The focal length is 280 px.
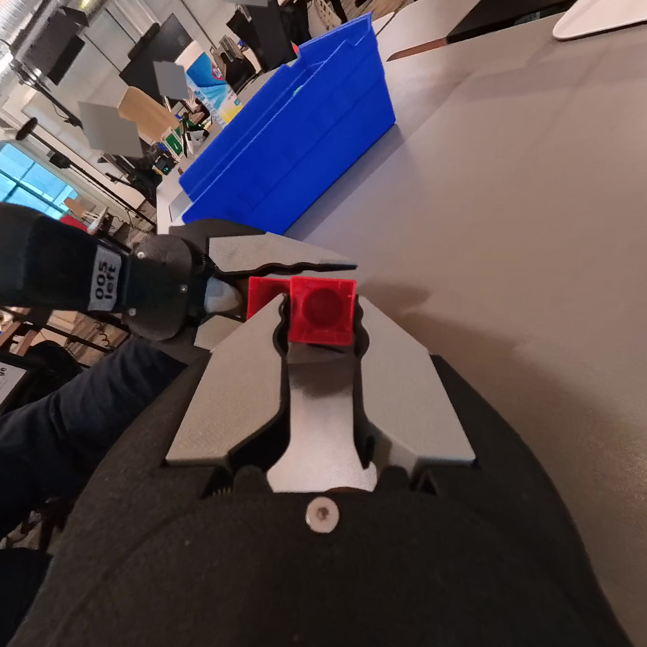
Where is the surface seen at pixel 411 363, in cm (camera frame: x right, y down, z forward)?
(2.8, 1.3, 9.0)

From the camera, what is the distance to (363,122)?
0.330 meters

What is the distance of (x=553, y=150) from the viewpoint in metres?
0.199

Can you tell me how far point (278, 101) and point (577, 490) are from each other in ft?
1.841

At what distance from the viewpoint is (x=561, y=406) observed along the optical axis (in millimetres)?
128

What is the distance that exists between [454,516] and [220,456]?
1.91 inches

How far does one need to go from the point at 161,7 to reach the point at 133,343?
24.856ft

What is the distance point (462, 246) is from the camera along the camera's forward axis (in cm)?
20.3

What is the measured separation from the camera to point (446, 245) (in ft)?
0.691

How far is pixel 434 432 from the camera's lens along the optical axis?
0.069 meters

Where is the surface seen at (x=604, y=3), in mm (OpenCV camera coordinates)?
(239, -272, 238)

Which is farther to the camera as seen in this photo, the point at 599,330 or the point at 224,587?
the point at 599,330

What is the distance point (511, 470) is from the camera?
0.061 m

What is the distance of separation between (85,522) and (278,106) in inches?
21.69

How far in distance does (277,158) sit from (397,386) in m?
0.314

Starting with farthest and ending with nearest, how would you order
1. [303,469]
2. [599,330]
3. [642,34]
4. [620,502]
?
[642,34], [303,469], [599,330], [620,502]

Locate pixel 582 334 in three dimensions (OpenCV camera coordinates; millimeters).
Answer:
(127, 5, 137)

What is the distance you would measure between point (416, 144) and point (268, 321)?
298 millimetres

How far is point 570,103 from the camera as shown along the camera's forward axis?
211 mm

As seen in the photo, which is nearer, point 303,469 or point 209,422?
point 209,422

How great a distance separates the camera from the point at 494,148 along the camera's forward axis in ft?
0.766

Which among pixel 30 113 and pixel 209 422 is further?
pixel 30 113

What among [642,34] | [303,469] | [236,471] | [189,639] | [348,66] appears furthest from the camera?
[348,66]
